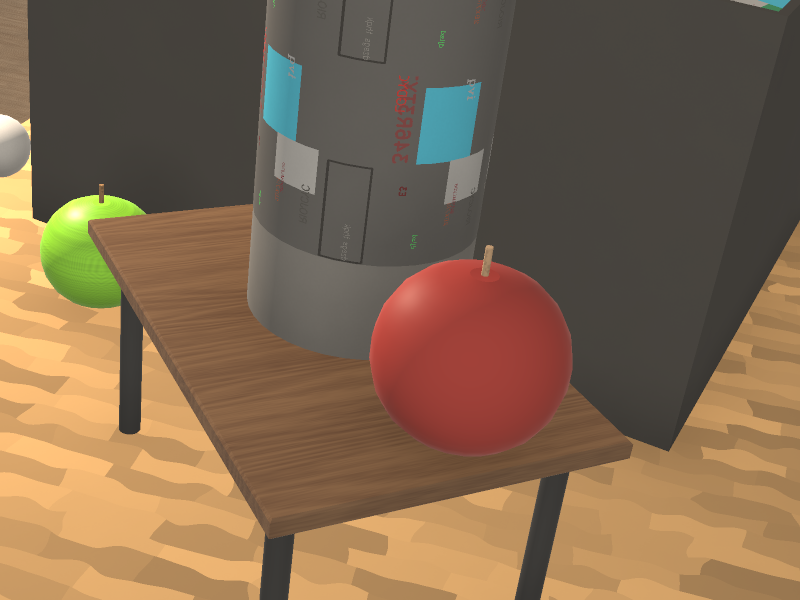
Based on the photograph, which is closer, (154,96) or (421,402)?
(421,402)

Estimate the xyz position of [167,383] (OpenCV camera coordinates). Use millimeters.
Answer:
(-115, 41, 619)

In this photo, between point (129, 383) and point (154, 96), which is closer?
point (129, 383)

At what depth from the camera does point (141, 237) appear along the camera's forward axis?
53.6 centimetres

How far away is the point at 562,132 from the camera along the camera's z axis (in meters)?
0.578

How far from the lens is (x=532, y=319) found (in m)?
0.396

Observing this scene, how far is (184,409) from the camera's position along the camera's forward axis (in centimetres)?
60.1

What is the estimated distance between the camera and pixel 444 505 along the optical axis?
560 millimetres

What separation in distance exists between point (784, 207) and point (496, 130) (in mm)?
253

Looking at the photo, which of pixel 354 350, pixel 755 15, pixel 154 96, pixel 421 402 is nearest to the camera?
pixel 421 402

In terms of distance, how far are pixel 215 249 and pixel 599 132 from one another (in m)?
0.182

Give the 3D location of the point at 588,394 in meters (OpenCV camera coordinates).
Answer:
(0.094, 0.047, 0.627)

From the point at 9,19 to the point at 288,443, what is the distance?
112.67 inches

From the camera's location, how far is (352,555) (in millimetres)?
523

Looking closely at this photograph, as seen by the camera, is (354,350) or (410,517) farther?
(410,517)

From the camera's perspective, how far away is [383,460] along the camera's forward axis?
0.417 metres

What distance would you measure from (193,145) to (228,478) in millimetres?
206

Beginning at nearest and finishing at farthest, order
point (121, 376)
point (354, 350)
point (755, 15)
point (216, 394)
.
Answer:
point (216, 394), point (354, 350), point (755, 15), point (121, 376)

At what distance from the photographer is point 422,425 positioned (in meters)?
0.400

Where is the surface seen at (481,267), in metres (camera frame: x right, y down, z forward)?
(0.027, -0.011, 0.410)

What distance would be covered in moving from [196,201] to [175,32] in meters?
0.094

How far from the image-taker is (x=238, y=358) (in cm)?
46.1

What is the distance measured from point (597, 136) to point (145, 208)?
275 millimetres
